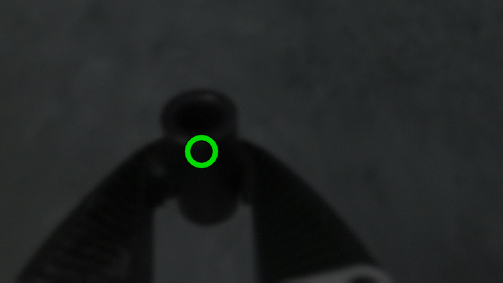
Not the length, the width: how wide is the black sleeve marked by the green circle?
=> 19 mm
